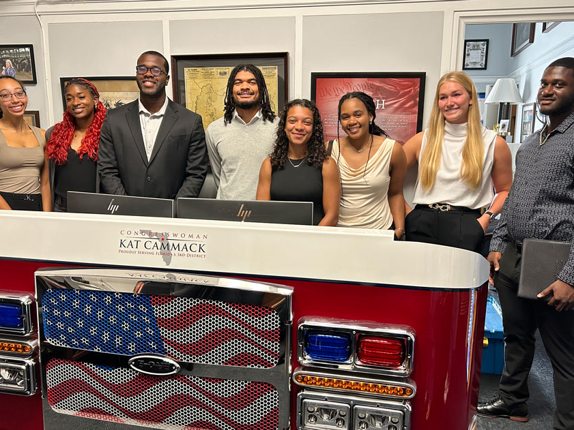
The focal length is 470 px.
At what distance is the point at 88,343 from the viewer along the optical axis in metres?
1.26

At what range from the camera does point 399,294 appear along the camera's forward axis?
1081 mm

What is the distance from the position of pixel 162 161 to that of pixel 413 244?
6.53ft

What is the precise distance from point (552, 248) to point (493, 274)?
0.47 meters

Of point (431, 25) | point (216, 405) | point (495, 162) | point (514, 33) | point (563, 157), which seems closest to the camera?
point (216, 405)

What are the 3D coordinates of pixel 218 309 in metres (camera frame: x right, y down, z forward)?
(-0.17, 0.23, 1.17)

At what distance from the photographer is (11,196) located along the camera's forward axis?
305 cm

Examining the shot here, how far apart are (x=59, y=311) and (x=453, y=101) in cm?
218

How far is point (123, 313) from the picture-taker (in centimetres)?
121

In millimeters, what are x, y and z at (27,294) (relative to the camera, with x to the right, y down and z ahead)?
(-699, 215, 1273)

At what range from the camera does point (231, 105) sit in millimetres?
2908

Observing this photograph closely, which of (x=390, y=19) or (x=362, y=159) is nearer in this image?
(x=362, y=159)

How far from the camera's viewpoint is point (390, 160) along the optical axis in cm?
263

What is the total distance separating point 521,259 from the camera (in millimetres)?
2179

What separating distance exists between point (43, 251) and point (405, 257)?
93cm

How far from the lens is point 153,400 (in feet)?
4.10

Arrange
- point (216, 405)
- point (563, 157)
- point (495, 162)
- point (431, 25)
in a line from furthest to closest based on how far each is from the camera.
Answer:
1. point (431, 25)
2. point (495, 162)
3. point (563, 157)
4. point (216, 405)

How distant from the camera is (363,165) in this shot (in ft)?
8.51

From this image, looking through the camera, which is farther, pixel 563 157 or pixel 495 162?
pixel 495 162

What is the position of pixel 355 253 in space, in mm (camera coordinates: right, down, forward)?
(162, 89, 1092)

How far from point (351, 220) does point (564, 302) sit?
1.08 meters

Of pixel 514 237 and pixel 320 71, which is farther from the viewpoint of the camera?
pixel 320 71

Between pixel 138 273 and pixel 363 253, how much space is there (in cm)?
57
